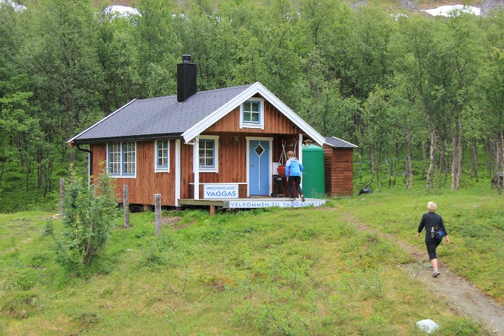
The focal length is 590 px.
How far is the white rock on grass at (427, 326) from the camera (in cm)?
989.8
